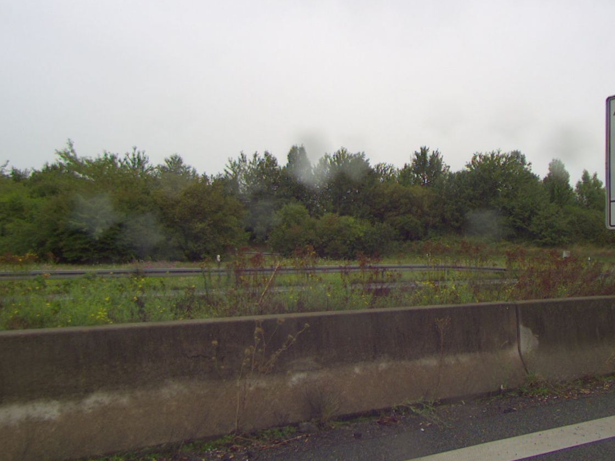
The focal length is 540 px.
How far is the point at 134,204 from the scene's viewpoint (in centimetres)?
3447

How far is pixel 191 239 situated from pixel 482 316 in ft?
105

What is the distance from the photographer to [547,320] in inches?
214

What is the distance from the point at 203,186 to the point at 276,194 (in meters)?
29.3

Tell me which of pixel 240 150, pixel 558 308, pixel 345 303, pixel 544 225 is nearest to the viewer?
pixel 345 303

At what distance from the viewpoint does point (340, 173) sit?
62424 mm

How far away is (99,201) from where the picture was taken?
33034 mm

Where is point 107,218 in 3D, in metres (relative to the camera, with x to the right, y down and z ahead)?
(-11.89, -0.68, 32.67)

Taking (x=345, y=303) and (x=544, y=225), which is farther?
(x=544, y=225)

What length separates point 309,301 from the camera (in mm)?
5043

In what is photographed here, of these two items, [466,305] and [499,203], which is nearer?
[466,305]

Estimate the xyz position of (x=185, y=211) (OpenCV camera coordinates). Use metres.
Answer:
(-7.85, -1.21, 35.28)

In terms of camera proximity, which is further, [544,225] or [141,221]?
[544,225]

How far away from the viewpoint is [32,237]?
107 feet

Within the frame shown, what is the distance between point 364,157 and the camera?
64303 mm

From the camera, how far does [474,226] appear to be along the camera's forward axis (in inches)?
2474

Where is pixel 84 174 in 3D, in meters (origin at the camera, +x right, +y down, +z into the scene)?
(-15.38, -3.69, 37.96)

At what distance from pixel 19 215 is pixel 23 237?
258 centimetres

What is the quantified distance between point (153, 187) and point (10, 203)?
10613 millimetres

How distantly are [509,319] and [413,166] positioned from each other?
220 ft

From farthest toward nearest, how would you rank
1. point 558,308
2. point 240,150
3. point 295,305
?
1. point 240,150
2. point 558,308
3. point 295,305

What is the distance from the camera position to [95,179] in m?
37.8

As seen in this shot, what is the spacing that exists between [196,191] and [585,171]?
30.3 meters
